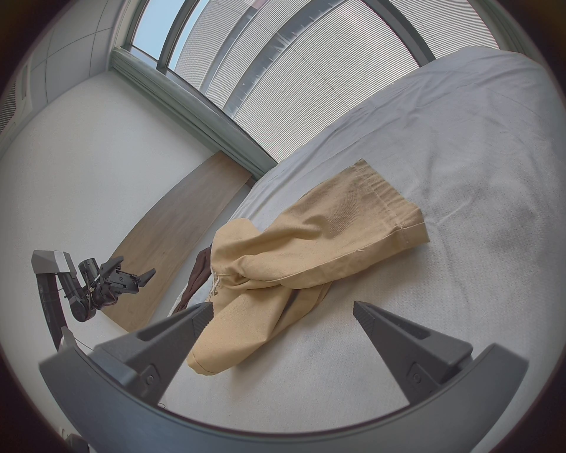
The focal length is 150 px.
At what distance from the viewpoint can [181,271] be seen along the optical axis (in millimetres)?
810

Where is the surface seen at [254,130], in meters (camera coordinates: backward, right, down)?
(-1.143, -0.237, -0.814)

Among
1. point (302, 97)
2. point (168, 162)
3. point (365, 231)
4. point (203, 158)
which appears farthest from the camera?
point (203, 158)

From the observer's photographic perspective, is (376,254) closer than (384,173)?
Yes

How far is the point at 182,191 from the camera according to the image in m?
0.958

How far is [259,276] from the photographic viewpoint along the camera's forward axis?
172 millimetres

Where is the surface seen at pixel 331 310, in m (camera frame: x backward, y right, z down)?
(-0.132, 0.047, 0.080)

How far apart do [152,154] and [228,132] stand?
633 millimetres

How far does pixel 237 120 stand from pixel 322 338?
4.868 feet

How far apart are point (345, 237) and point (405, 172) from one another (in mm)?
123

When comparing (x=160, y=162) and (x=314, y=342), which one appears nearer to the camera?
(x=314, y=342)

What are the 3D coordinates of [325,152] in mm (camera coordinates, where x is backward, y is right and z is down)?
(-466, 144, -248)

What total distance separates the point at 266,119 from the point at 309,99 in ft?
1.195

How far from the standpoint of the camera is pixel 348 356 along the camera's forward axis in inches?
3.61

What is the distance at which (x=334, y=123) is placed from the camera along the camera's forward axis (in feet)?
2.335

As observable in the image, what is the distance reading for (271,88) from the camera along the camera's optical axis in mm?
846

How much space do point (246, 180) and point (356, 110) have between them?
1013mm

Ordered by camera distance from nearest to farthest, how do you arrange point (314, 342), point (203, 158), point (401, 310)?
point (401, 310)
point (314, 342)
point (203, 158)

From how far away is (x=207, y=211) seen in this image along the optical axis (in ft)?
3.396

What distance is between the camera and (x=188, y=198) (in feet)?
3.202

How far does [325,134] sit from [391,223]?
2.393 ft

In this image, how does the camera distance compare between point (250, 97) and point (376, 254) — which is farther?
point (250, 97)

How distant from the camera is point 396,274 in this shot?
106 millimetres
